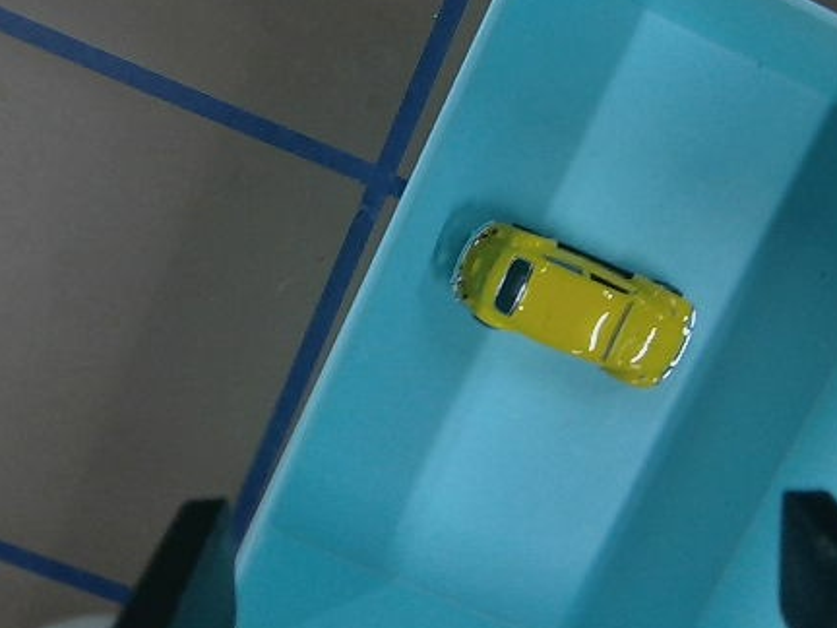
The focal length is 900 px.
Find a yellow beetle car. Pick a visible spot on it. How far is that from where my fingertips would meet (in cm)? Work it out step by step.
Where the fingertips would meet: pixel (500, 516), depth ≈ 16.0 cm
Yellow beetle car: pixel (527, 283), depth ≈ 38.4 cm
Forward = object depth - fingertip depth = 38.4 - 16.0 = 22.4 cm
Right of the fingertips ≈ 2.8 cm
Down from the fingertips ≈ -1.9 cm
Distance = √(forward² + right² + down²) = √(22.4² + 2.8² + (-1.9)²) = 22.7 cm
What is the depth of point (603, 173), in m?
0.41
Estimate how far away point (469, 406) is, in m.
0.43
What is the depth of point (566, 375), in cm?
42.9
